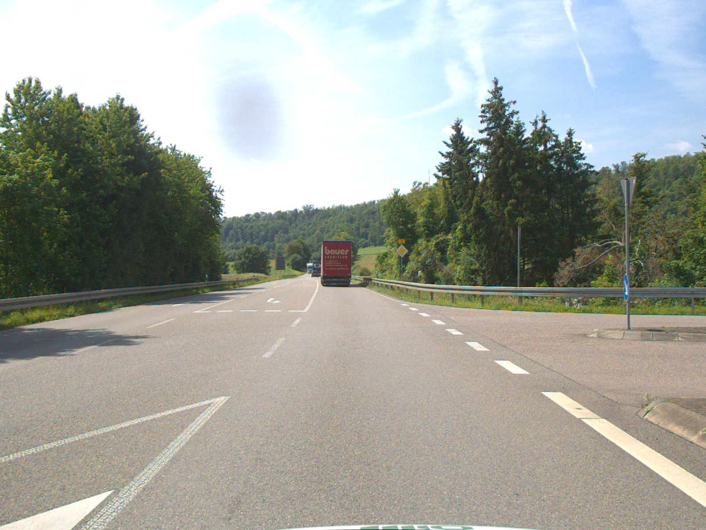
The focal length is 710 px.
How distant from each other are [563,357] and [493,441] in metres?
6.33

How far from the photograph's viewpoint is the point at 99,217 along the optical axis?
114 ft

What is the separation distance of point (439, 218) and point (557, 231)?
1802 cm

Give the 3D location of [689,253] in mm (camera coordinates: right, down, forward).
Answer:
(14209, -446, 29535)

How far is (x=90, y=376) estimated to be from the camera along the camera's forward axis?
982 centimetres

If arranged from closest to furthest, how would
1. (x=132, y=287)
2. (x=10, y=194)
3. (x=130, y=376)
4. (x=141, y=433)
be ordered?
(x=141, y=433), (x=130, y=376), (x=10, y=194), (x=132, y=287)

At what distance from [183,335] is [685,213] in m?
28.6

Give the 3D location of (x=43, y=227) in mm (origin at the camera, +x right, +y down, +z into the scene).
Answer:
(-13135, -1522, 30743)

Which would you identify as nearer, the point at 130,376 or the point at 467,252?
the point at 130,376

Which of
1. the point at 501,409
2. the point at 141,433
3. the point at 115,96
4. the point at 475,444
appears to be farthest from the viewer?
the point at 115,96

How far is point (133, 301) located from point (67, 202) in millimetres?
5314

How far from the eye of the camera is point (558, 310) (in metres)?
24.3

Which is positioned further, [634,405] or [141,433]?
[634,405]

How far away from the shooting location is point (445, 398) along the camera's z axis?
26.4 ft

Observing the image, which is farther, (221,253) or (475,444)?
(221,253)

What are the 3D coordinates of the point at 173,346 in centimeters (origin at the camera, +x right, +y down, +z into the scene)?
(-330, 143, 1327)

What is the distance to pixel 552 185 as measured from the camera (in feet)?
158

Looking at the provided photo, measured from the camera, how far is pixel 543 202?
156 ft

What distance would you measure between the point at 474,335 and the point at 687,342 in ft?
14.3

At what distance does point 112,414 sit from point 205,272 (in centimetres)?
5483

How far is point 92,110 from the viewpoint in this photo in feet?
126

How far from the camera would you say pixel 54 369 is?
10.7 m

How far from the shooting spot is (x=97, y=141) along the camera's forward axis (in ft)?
128
